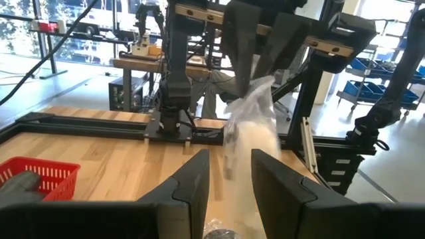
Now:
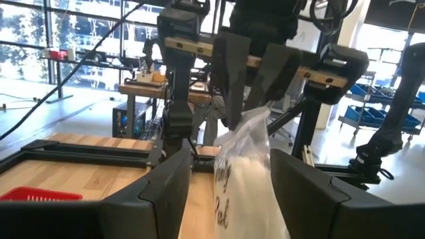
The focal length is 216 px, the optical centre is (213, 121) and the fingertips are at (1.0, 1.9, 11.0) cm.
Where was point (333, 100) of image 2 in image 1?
[337, 69]
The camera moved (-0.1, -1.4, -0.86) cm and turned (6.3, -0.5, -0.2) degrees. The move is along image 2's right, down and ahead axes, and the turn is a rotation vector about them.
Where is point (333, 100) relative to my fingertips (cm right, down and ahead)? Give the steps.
Same point in image 1: (337, 69)
Lens distortion: small
Without the rotation = (337, 69) rotated by (-6.3, 0.5, 0.2) degrees = (337, 94)
Disparity in y = 94 - 100 = -6 px, too small to triangulate
Depth ≈ 20.9 cm
Right of the camera = (x - centre x) · depth / focal length = (333 - 213) · 20.9 / 216 = 11.6 cm
Down from the camera = (y - centre y) · depth / focal length = (100 - 121) · 20.9 / 216 = -2.0 cm
From the fingertips = (right, down, depth) - fingertips = (11.6, -2.0, 20.9) - (1.0, 1.9, 11.0) = (10.6, -3.9, 9.9) cm
Between the fingers? no
